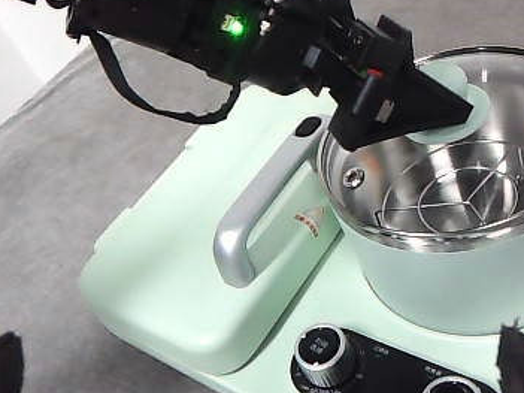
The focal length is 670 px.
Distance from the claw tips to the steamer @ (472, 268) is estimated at twenty-five centimetres.
